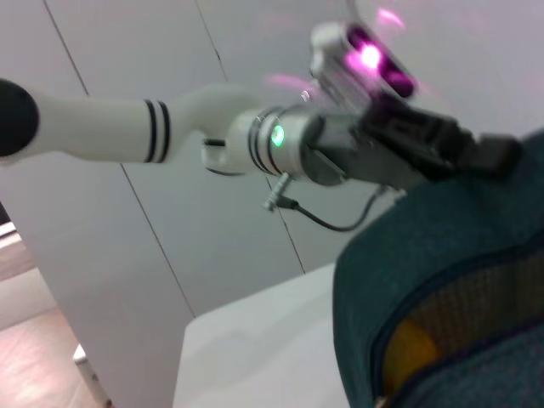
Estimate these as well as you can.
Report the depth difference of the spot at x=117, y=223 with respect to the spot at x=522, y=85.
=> 2.9 ft.
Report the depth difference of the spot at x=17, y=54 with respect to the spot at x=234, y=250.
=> -1.0 ft.
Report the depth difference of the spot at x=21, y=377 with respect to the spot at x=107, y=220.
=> 4.0 ft.
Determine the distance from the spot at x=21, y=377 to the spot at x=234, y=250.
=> 6.2 ft.
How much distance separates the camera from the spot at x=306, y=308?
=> 2.2 ft.
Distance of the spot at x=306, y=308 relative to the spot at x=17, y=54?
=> 3.6 ft.
